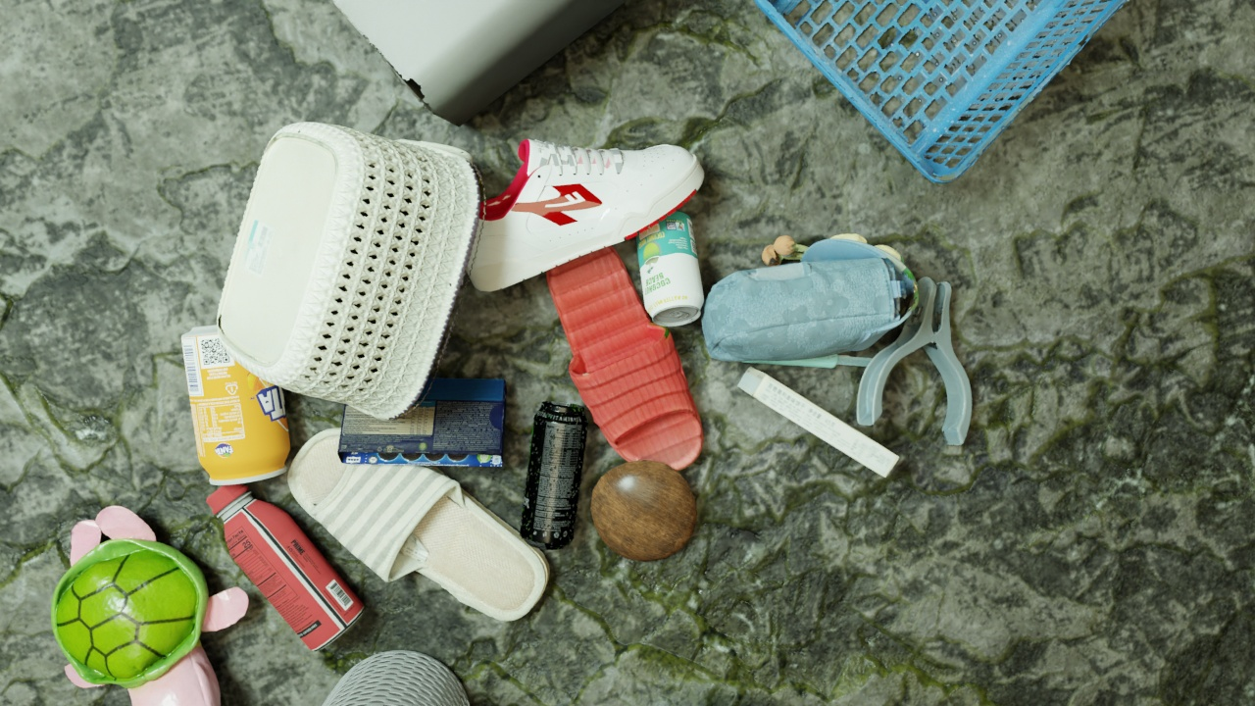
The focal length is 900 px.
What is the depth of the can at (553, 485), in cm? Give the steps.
Opposite edges: (562, 404), (544, 548)
Real span ≈ 14.0 cm
Apparent span = √((562 − 544)² + (548 − 404)²) = 145 px
Depth = focal length × real span ÷ apparent span = 900 × 14.0 ÷ 145 = 86.9 cm
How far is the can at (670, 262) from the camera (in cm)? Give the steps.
Opposite edges: (660, 221), (678, 326)
Real span ≈ 10.0 cm
Apparent span = √((678 − 660)² + (326 − 221)²) = 107 px
Depth = focal length × real span ÷ apparent span = 900 × 10.0 ÷ 107 = 84.1 cm
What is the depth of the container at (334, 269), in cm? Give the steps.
Opposite edges: (386, 138), (311, 397)
Real span ≈ 22.8 cm
Apparent span = √((386 − 311)² + (397 − 138)²) = 270 px
Depth = focal length × real span ÷ apparent span = 900 × 22.8 ÷ 270 = 76.0 cm
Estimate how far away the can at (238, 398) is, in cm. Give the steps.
Opposite edges: (214, 325), (238, 484)
Real span ≈ 14.8 cm
Apparent span = √((238 − 214)² + (484 − 325)²) = 161 px
Depth = focal length × real span ÷ apparent span = 900 × 14.8 ÷ 161 = 82.7 cm
